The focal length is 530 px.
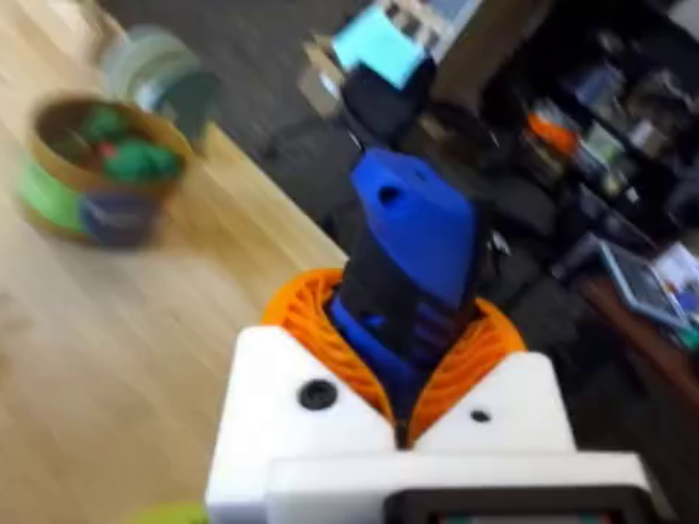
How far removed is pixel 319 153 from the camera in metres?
2.891

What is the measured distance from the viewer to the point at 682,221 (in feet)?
10.217

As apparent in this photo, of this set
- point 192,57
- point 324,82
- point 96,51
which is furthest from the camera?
point 324,82

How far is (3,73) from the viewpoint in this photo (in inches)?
25.76

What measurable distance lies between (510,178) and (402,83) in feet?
3.071

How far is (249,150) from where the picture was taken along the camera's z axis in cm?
257.4

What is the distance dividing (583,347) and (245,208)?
1.122 meters

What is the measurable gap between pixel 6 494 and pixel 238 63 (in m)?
3.229

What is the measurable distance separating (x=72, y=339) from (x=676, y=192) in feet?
11.523

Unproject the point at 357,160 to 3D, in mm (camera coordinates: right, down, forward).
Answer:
(48, -575, 3024)

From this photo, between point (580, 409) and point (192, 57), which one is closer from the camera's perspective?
point (192, 57)

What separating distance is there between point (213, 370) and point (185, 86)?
34.9 cm

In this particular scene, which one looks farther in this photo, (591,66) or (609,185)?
(591,66)

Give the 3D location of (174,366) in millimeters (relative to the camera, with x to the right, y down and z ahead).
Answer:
(-148, 88, 468)

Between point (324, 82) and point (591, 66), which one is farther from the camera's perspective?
point (591, 66)

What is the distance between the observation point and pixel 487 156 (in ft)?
7.643

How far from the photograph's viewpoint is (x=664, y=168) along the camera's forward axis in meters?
3.150

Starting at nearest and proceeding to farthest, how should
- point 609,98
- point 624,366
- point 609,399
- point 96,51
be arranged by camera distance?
point 96,51 → point 609,399 → point 624,366 → point 609,98

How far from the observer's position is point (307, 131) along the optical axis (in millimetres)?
3024

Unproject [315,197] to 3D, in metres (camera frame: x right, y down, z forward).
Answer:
(-0.158, -0.306, 2.527)

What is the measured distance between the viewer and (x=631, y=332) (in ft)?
4.172

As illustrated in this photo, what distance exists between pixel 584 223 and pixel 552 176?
381mm

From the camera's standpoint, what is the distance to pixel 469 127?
120.61 inches
